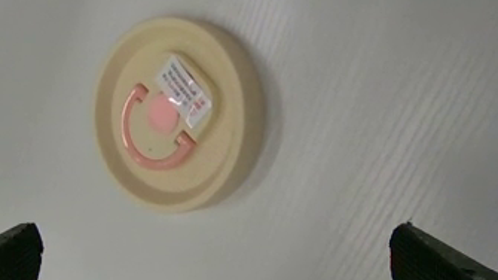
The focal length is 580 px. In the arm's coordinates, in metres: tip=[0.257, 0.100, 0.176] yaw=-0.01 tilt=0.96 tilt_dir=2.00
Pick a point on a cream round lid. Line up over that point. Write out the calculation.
Cream round lid: at (177, 105)
Where the gripper would land: (387, 186)
Gap right in the picture ≈ -0.117 m
Gap up in the picture ≈ 0.042 m
Picture right, in the arm's axes = (cos(yaw), sin(yaw)) = (cos(-0.01), sin(-0.01)) = (1.000, -0.010)
Picture up, in the arm's axes = (-sin(yaw), cos(yaw)) = (0.010, 1.000)
Move = gap right × picture right + gap up × picture up = -0.117 × (1.000, -0.010) + 0.042 × (0.010, 1.000) = (-0.117, 0.043) m
Goal = tip + move = (0.257, 0.100) + (-0.117, 0.043) = (0.140, 0.143) m
Length of the move = √((-0.117)² + 0.043²) = 0.125 m
Lined up before moving (within 0.02 m)? 0.125 ≥ 0.02, so no
